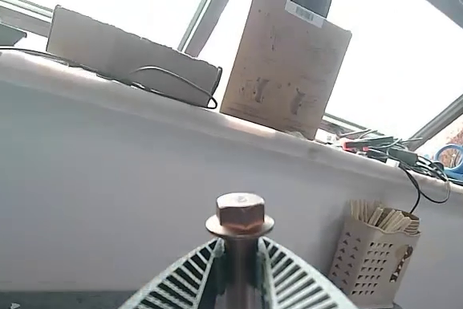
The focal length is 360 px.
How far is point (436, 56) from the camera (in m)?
1.050
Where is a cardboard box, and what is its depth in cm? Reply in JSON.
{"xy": [290, 55], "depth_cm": 53.5}
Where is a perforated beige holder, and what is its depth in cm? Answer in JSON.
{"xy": [372, 257], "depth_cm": 61.7}
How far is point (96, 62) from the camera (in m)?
0.383
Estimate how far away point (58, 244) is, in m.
0.431
